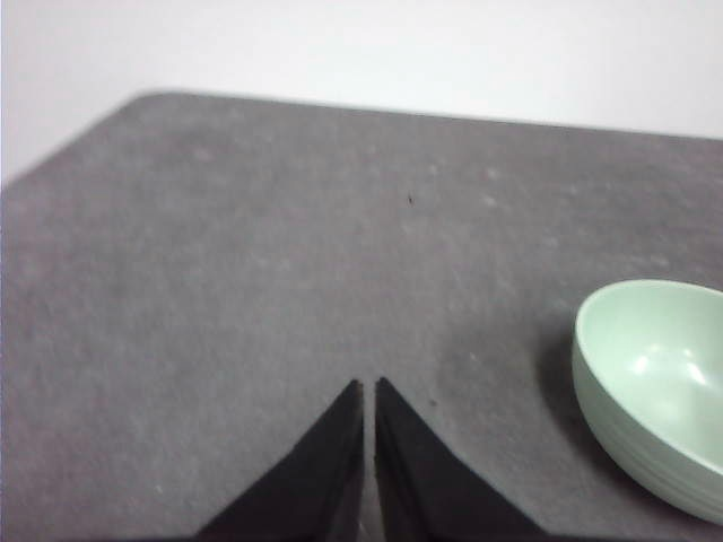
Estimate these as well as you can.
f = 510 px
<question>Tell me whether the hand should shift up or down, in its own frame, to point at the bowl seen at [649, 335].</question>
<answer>down</answer>
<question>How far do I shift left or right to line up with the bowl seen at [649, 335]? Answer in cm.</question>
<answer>right by 15.7</answer>
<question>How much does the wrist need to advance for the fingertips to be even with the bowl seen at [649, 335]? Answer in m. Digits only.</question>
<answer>0.156</answer>
